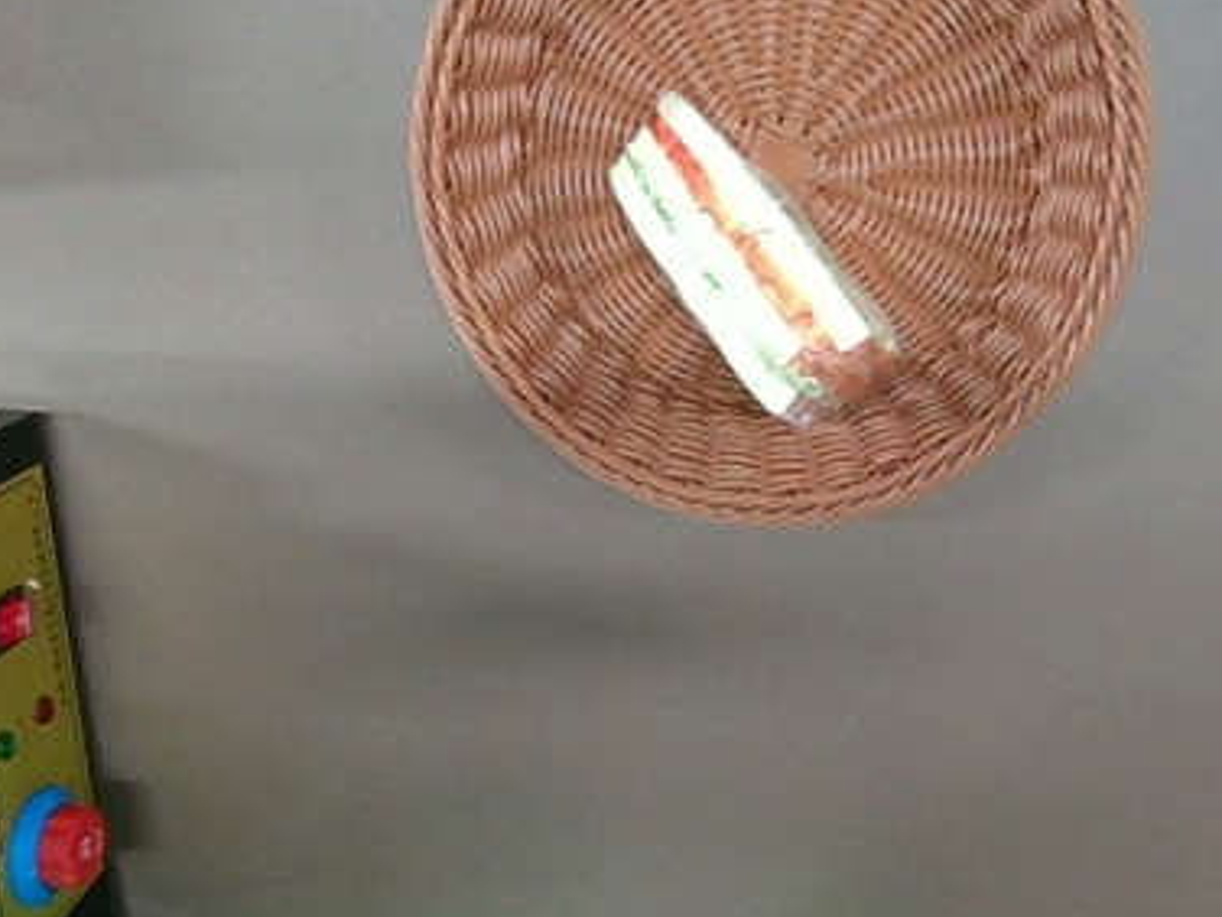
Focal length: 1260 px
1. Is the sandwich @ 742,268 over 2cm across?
Yes
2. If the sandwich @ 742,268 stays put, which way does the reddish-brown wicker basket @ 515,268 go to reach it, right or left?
right
